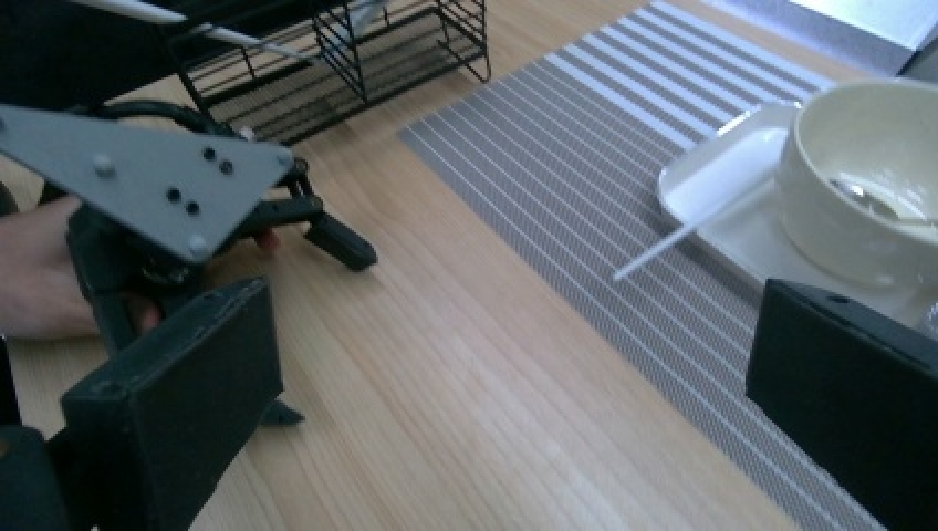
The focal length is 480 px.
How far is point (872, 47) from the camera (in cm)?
131.8
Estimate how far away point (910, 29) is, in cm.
126.1
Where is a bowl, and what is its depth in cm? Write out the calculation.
Position in the image: (861, 140)
Edge pixels: (856, 82), (856, 279)
Size in pixels = 279 − 82 = 197 px
Physical size ≈ 11.1 cm
Depth = focal length × physical size ÷ size in pixels = 480 × 11.1 ÷ 197 = 27.0 cm
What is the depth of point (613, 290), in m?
0.276
